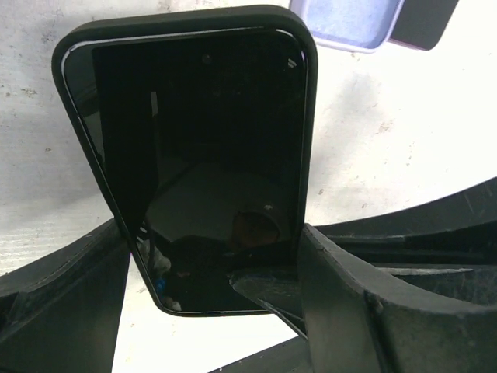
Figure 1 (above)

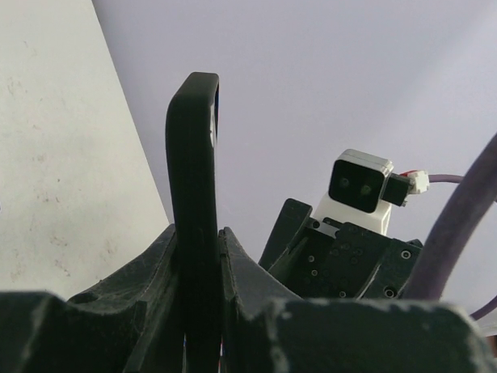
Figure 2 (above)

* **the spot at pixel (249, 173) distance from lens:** 78.4 cm
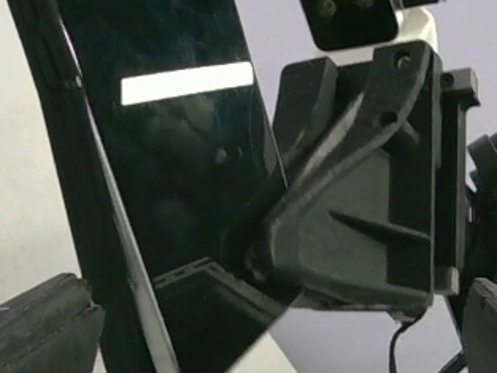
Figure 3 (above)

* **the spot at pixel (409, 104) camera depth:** 24.1 cm
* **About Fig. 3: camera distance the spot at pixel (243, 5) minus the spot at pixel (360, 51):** 49.7 cm
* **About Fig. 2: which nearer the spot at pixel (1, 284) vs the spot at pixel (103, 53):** the spot at pixel (1, 284)
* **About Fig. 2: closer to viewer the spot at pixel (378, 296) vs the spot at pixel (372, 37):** the spot at pixel (378, 296)
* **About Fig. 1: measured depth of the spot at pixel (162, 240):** 13.5 cm
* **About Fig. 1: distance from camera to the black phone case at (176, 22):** 8.5 cm
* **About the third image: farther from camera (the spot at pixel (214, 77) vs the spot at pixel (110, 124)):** the spot at pixel (214, 77)
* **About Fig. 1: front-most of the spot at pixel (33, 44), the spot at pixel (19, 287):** the spot at pixel (19, 287)
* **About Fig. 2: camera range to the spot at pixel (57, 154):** 45.1 cm
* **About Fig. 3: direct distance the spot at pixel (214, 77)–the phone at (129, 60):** 2.9 cm
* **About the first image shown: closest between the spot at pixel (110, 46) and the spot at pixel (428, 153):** the spot at pixel (110, 46)
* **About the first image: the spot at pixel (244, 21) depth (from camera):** 8.6 cm
